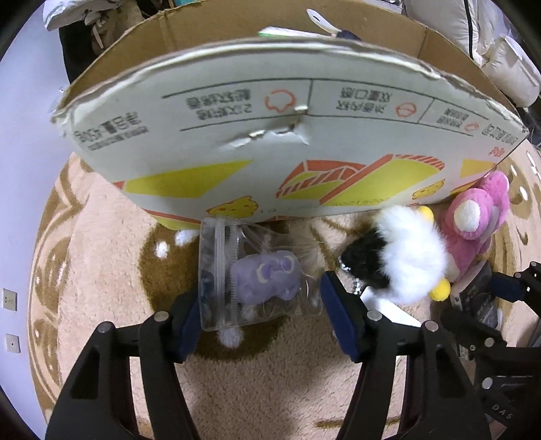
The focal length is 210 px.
1. Calculate the distance from the point at (x=430, y=201) to the point at (x=417, y=320). Give it in centimetres.
9.2 cm
2. is the point at (x=277, y=190) nearer to camera compared to the point at (x=354, y=136)
(Y/N)
N
3. What's the z-distance of the point at (x=430, y=201) from the camera? Give it in centimetres.
12.9 cm
4. Distance between the point at (x=132, y=288) and the point at (x=152, y=176) please
Give it in centimetres.
10.2 cm
5. What's the distance to the point at (x=132, y=288) from the camera position? Give it in centimetres.
12.4 cm
6. I want to know how far the point at (x=156, y=299) is from the camera. Give it in centimetres.
12.1 cm
7. Work out how far the point at (x=152, y=176) is from the camera's viewpoint. Give it in centimetres.
7.0 cm
